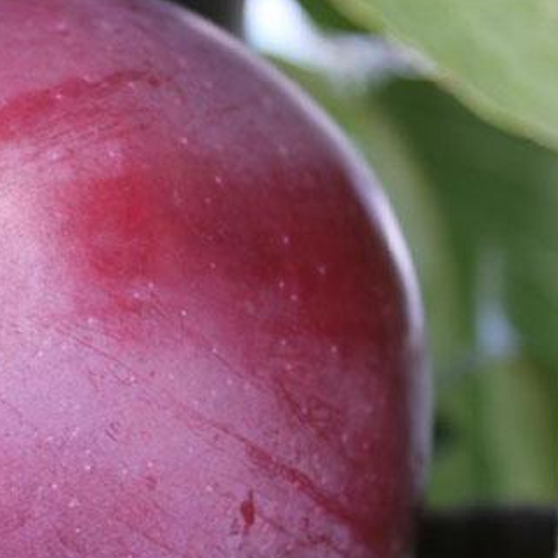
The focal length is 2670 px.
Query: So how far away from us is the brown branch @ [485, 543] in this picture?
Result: 27.7 cm.
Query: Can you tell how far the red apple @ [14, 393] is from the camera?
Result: 21.8 cm.
